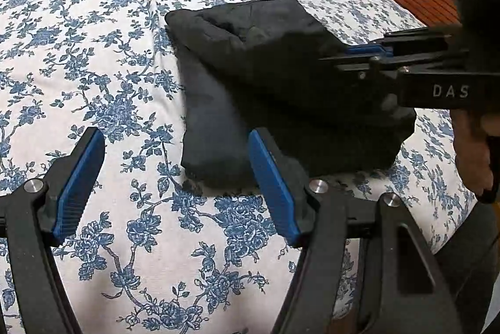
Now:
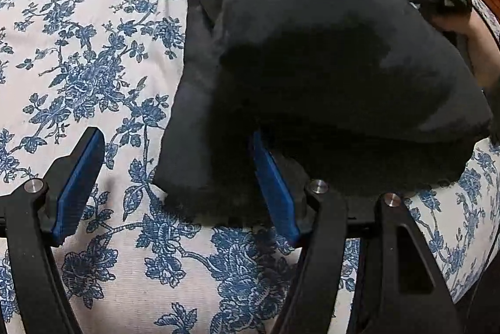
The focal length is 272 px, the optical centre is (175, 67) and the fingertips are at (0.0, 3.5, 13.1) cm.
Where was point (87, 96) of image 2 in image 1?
[115, 126]
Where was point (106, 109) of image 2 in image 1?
[130, 134]
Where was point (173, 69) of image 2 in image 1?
[173, 107]
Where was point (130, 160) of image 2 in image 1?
[157, 163]
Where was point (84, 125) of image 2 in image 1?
[117, 145]
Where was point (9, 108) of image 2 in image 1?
[56, 135]
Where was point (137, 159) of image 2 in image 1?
[161, 162]
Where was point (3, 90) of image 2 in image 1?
[46, 123]
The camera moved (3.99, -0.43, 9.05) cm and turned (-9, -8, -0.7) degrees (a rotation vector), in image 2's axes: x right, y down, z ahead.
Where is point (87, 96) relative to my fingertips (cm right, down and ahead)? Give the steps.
Same point in image 1: (115, 126)
Lens distortion: small
With the camera's turn undone = (115, 126) rotated by (9, 8, 0.7) degrees = (154, 81)
Parallax in x = 154 − 87 = 67 px
Pixels from centre = 154 − 175 = -21 px
Depth = (focal length × move right − pixels from centre × move ahead) ÷ parallax = (272 × 3.99 − (-21) × 9.05) ÷ 67 = (1085.28 − (-190.05)) ÷ 67 = 1275.33 ÷ 67 = 19.0 cm
Right of the camera ≈ -6.5 cm
Down from the camera ≈ 2.1 cm
Offset = (right, down, depth) − fingertips = (-6.5, 2.1, 19.0) − (0.0, 3.5, 13.1) = (-6.5, -1.4, 5.9) cm
Would the fingertips close on that exact spot? no
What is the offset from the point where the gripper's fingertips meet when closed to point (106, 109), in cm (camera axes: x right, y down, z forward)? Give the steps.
Same point in image 1: (130, 134)
Lens distortion: small
With the camera's turn undone = (130, 134) rotated by (9, 8, 0.7) degrees = (169, 89)
Parallax in x = 169 − 106 = 63 px
Pixels from centre = 169 − 175 = -6 px
Depth = (focal length × move right − pixels from centre × move ahead) ÷ parallax = (272 × 3.99 − (-6) × 9.05) ÷ 63 = (1085.28 − (-54.3)) ÷ 63 = 1139.58 ÷ 63 = 18.1 cm
Right of the camera ≈ -4.8 cm
Down from the camera ≈ 2.9 cm
Offset = (right, down, depth) − fingertips = (-4.8, 2.9, 18.1) − (0.0, 3.5, 13.1) = (-4.8, -0.6, 5.0) cm
Would the fingertips close on that exact spot? no
